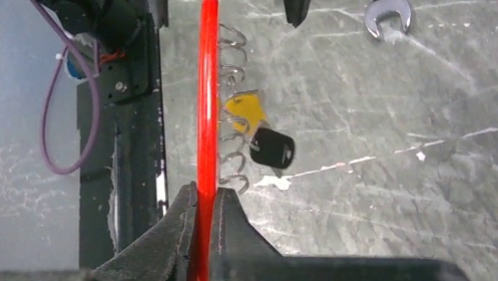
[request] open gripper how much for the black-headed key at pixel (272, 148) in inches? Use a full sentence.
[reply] The breadth of the black-headed key at pixel (272, 148) is about 1.4 inches.
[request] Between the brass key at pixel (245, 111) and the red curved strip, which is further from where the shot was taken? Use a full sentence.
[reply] When the red curved strip and the brass key at pixel (245, 111) are compared by camera distance, the farther is the brass key.
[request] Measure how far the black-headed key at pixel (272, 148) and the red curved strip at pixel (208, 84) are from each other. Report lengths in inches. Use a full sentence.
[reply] The distance of the black-headed key at pixel (272, 148) from the red curved strip is about 11.4 inches.
